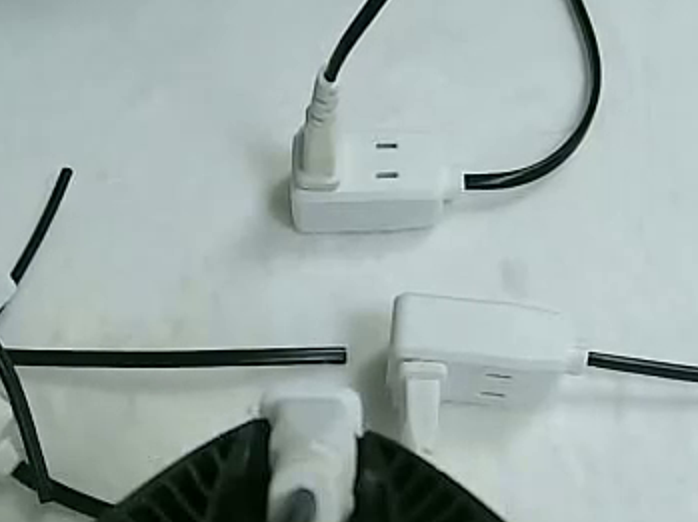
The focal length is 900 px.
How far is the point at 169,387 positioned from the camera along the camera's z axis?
0.278 meters

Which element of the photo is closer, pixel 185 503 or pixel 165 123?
pixel 185 503

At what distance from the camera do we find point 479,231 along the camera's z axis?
30.7cm

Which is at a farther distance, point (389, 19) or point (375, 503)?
point (389, 19)

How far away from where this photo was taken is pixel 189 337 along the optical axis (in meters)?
0.288

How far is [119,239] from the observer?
31.2cm

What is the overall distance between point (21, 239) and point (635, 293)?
0.207 meters

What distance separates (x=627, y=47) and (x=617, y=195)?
7.3cm

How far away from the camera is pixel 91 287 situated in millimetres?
301

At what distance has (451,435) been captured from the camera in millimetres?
264

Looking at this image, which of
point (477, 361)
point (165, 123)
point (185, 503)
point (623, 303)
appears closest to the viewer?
point (185, 503)

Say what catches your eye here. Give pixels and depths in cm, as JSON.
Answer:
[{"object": "white outlet block", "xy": [485, 351], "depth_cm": 25.5}, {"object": "white two-prong plug", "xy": [311, 431], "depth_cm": 13.2}]

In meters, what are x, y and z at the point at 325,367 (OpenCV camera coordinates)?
(-0.008, 0.033, 0.280)

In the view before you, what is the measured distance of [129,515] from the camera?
0.112 m

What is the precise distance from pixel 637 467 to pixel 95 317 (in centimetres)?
17.5

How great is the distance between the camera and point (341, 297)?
29.4 cm

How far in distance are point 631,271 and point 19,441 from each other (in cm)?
19.8

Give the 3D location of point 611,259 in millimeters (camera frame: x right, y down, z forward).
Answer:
(87, -1, 299)
